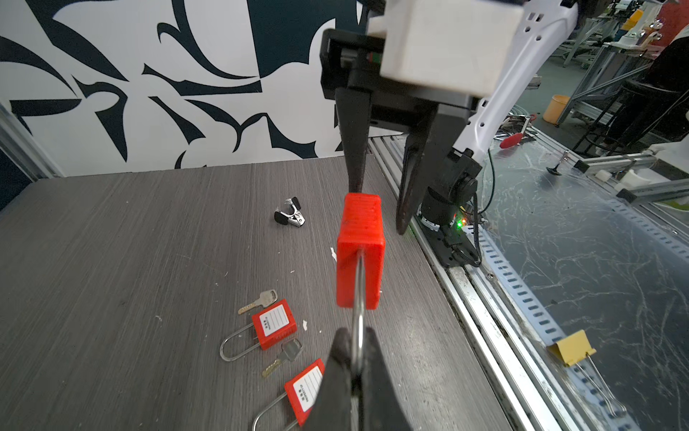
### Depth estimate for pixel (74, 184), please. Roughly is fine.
19 inches

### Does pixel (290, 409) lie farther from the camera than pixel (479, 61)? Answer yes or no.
yes

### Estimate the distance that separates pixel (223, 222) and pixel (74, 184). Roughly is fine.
13 inches

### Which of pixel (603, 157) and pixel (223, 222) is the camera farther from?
pixel (603, 157)

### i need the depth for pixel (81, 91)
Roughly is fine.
18 inches

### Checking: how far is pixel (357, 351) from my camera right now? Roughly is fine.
3 inches

